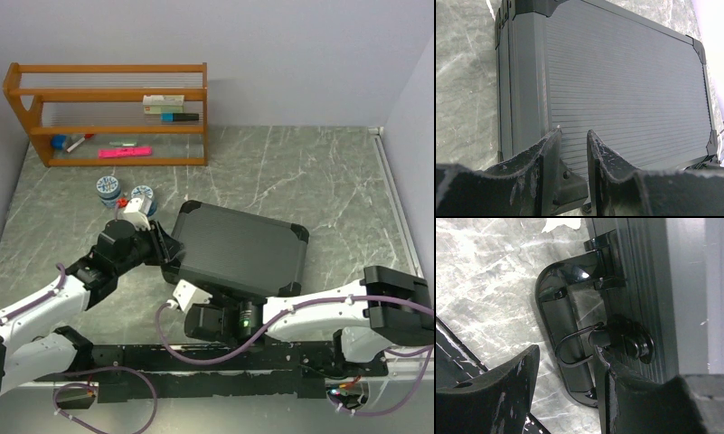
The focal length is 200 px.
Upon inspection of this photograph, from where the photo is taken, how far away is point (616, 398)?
0.220 feet

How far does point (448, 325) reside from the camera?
5.65 inches

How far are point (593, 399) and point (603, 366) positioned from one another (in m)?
0.095

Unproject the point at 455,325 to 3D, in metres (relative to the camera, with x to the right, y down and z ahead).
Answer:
(-0.096, 0.000, 0.146)

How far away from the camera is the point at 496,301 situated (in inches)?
6.01

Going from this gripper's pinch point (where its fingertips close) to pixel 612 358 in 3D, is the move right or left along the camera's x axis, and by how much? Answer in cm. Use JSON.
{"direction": "right", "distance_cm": 2.9}

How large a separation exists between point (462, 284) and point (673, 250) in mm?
140

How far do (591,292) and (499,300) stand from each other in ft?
0.265

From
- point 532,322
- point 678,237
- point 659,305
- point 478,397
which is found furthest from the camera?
point 532,322

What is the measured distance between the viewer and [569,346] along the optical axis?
162 mm

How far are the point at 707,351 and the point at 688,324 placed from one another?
0.019 meters

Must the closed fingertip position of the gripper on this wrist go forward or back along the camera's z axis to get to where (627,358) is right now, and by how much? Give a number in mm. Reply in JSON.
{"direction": "forward", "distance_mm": 21}

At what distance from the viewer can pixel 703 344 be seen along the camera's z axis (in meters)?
0.107

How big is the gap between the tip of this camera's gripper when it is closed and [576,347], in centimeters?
1.7

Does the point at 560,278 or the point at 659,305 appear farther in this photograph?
the point at 560,278

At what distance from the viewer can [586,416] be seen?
214 millimetres

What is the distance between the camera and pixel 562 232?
0.521 feet

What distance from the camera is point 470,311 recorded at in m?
0.147

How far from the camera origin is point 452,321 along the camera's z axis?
144 mm

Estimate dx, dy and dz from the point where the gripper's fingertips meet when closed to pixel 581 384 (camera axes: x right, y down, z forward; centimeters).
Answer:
(1.2, 3.4, 2.6)

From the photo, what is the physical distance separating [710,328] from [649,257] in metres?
0.049

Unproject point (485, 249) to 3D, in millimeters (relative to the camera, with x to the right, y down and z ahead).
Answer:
(-70, -57, 141)

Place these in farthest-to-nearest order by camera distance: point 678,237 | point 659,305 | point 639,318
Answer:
1. point 639,318
2. point 659,305
3. point 678,237

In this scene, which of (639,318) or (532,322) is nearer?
(639,318)

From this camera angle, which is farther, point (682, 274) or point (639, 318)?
point (639, 318)

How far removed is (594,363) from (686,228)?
89 millimetres

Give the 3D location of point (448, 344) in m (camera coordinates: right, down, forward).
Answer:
(-0.101, 0.014, 0.146)
